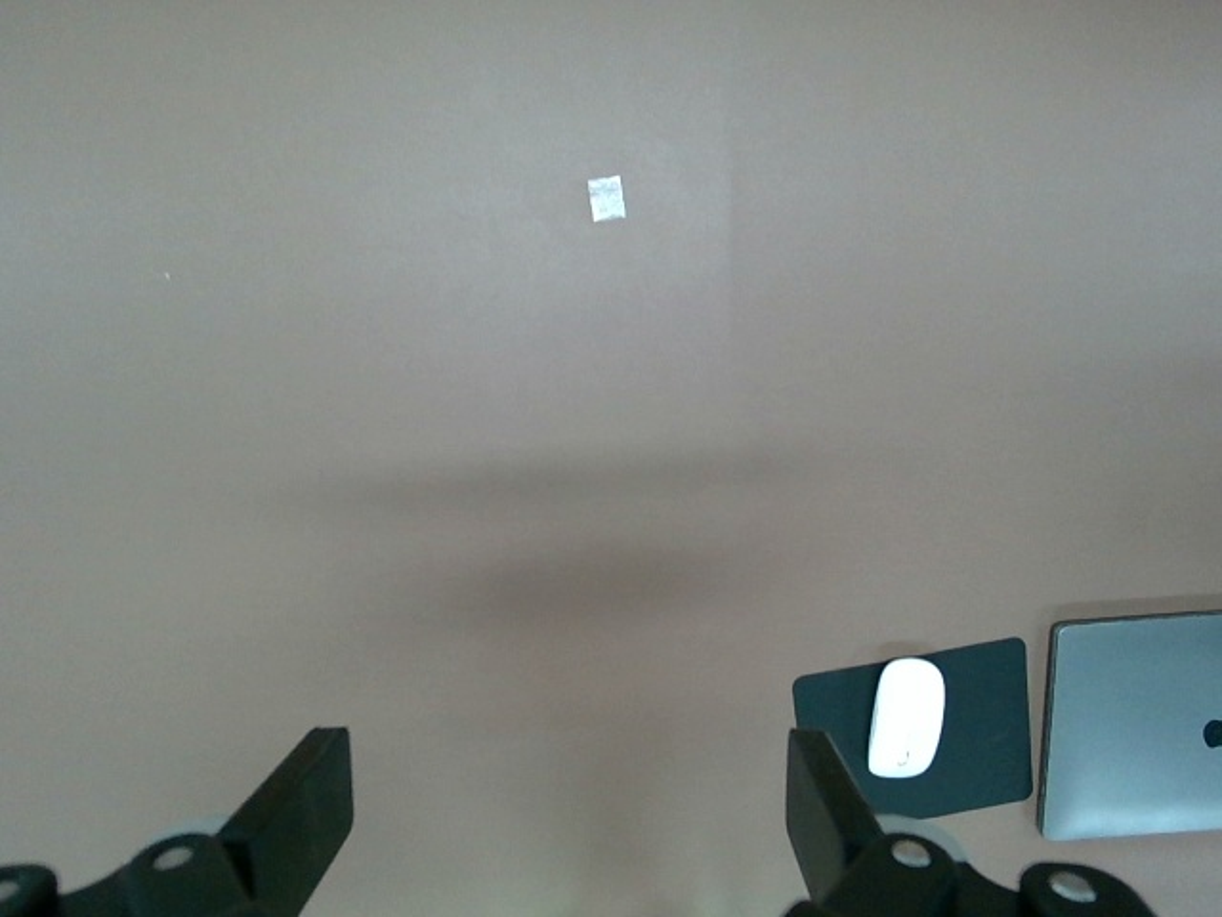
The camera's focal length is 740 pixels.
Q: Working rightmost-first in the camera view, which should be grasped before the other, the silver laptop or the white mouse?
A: the silver laptop
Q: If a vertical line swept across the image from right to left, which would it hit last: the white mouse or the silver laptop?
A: the white mouse
